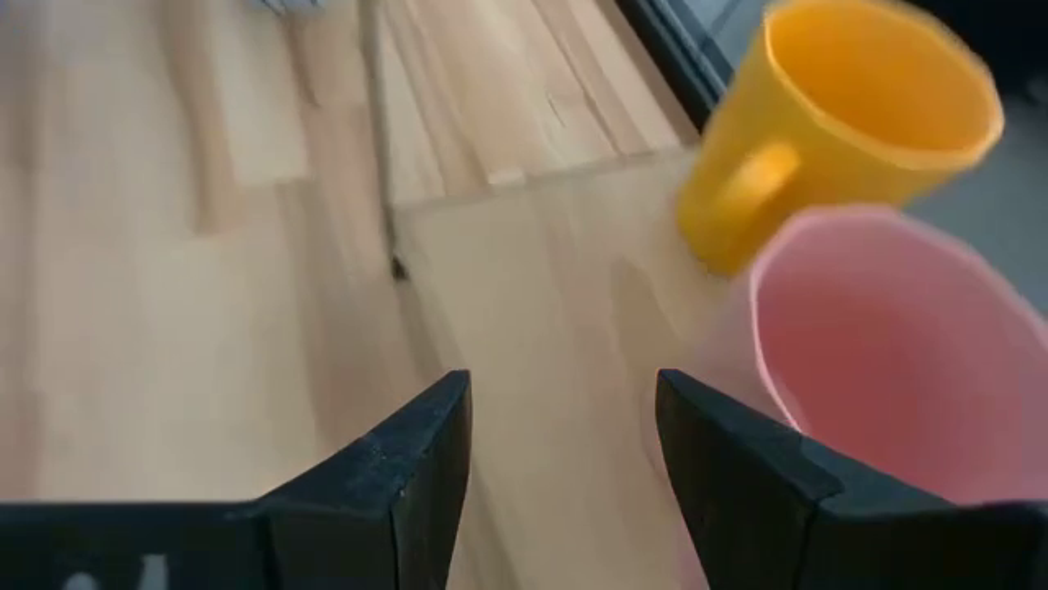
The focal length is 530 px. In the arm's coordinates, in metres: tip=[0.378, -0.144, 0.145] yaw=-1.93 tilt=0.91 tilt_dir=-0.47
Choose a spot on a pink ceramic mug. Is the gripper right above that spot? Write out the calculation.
Pink ceramic mug: at (875, 341)
Going straight down, the gripper lands at: (511, 488)
Error right in the picture ≈ 0.116 m
Error up in the picture ≈ 0.039 m
Picture right, in the arm's axes = (cos(yaw), sin(yaw)) = (cos(-1.93), sin(-1.93)) = (-0.352, -0.936)
Picture up, in the arm's axes = (-sin(yaw), cos(yaw)) = (0.936, -0.352)
Move = error right * picture right + error up * picture up = 0.116 * (-0.352, -0.936) + 0.039 * (0.936, -0.352) = (-0.004, -0.122) m
Target = tip + move = (0.378, -0.144) + (-0.004, -0.122) = (0.374, -0.266) m
Distance to move = sqrt((-0.004)^2 + (-0.122)^2) = 0.122 m
Lined up (within 0.02 m)? 0.122 >= 0.02, so no
